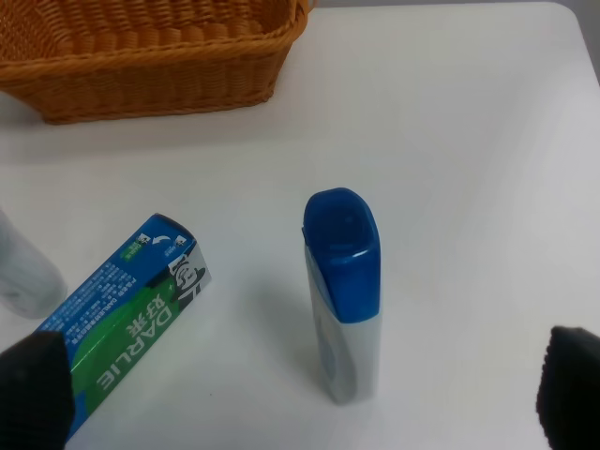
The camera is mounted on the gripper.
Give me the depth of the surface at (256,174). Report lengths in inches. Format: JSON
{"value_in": 20.3}
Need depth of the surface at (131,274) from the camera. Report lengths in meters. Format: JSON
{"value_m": 0.384}
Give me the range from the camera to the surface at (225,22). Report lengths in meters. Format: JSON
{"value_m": 0.644}
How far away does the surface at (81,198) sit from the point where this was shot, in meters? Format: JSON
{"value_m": 0.506}
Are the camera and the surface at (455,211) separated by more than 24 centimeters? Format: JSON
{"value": true}
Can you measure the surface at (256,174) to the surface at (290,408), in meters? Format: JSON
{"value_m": 0.216}
